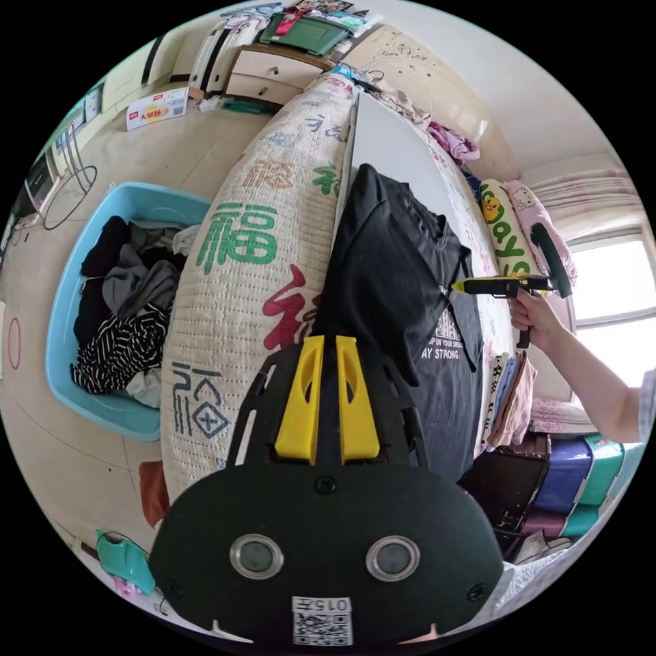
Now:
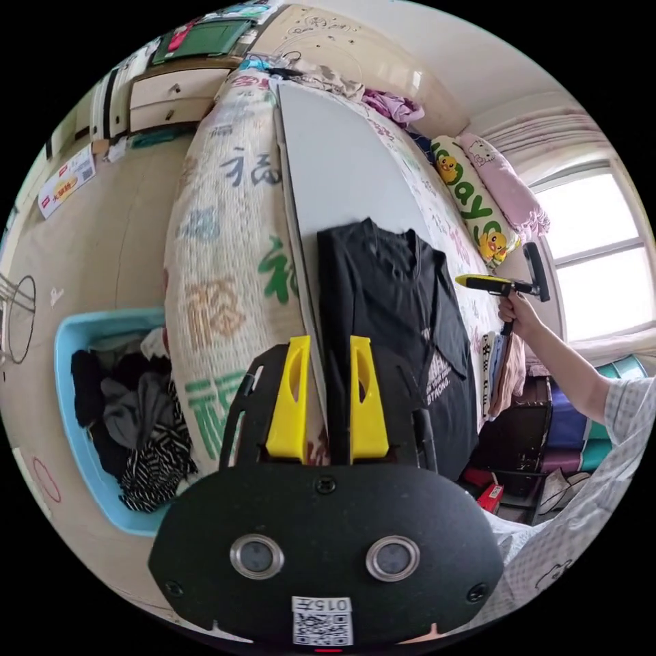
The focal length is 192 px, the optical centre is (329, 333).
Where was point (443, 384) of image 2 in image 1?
[453, 353]
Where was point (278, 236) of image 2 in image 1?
[334, 164]
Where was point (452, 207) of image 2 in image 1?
[487, 241]
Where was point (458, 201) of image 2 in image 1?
[495, 239]
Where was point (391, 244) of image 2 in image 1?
[423, 212]
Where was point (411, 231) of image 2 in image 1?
[443, 217]
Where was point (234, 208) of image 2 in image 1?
[307, 140]
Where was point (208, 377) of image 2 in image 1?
[241, 203]
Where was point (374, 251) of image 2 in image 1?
[407, 204]
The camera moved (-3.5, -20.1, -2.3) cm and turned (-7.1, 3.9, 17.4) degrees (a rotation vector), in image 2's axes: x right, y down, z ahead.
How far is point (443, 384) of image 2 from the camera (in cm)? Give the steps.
Match in image 1: (453, 353)
Lens distortion: too large to triangulate
Depth by eye ≈ 40.3 cm
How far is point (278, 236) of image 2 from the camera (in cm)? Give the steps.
Match in image 1: (334, 164)
Lens distortion: too large to triangulate
Depth by eye ≈ 26.4 cm
